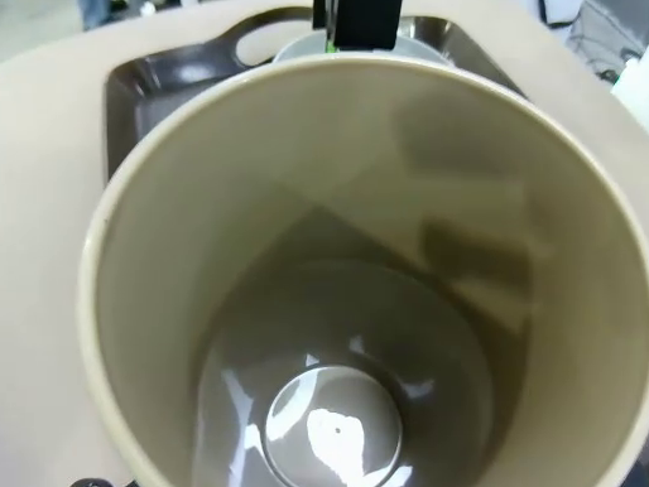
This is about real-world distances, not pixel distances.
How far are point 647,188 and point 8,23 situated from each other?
3.177m

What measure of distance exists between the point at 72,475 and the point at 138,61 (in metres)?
0.294

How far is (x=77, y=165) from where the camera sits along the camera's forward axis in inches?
11.02

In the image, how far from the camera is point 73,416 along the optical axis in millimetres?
189

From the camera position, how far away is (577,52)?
2.082m

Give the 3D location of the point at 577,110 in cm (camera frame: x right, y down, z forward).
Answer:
(22.7, -12.3, 35.8)

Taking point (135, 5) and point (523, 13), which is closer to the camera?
point (523, 13)

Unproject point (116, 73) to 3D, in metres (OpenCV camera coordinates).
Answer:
(-0.159, -0.132, 0.311)

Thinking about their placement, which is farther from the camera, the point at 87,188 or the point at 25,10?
the point at 25,10

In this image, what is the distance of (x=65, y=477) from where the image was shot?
0.171 meters

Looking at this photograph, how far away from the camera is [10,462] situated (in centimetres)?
17.0

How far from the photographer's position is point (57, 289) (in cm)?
22.7

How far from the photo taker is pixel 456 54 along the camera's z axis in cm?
37.1

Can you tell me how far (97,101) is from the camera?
1.051 feet

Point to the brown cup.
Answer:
(357,258)

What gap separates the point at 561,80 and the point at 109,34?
440 mm

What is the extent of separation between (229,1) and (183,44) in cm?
9.5

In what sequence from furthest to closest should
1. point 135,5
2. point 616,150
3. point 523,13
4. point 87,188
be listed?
point 135,5 → point 523,13 → point 616,150 → point 87,188
